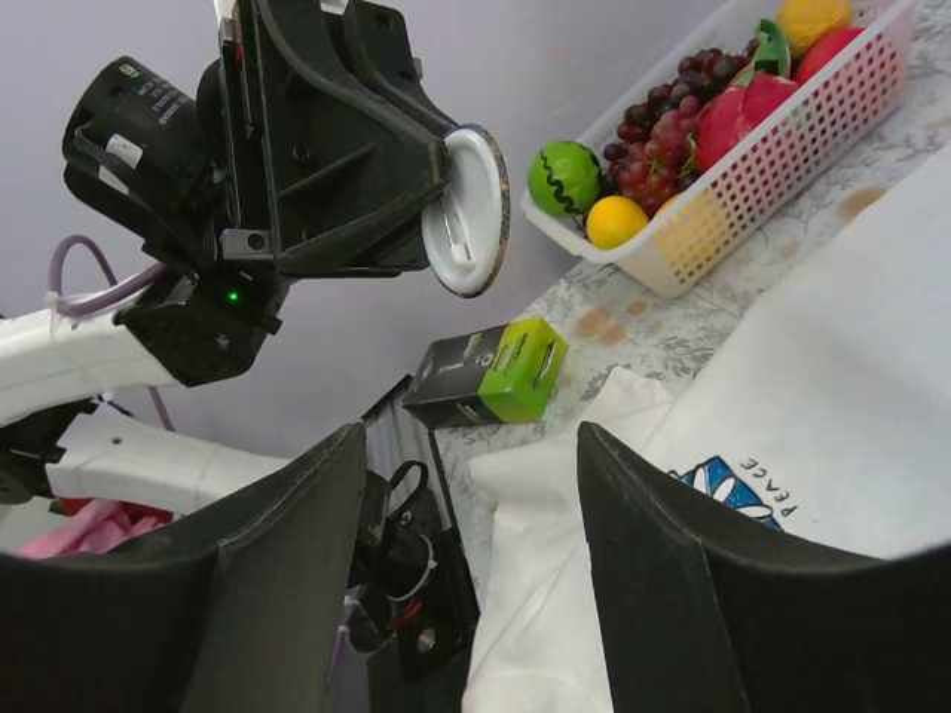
Input: What depth would a depth sensor at the camera report for the green fruit?
A) 38.2 centimeters
B) 61.0 centimeters
C) 97.6 centimeters
Output: B
Input: Judging by the image, how wide do you think the green fruit is?
A) 4.8 centimeters
B) 7.7 centimeters
Output: B
Input: What is the distance between the camera and the basket?
A) 48.0 centimeters
B) 100.9 centimeters
Output: A
Input: What is the true 3D distance from the green fruit at column 566, row 170 to the basket at column 856, row 89?
A) 25.8 centimeters
B) 15.2 centimeters
Output: A
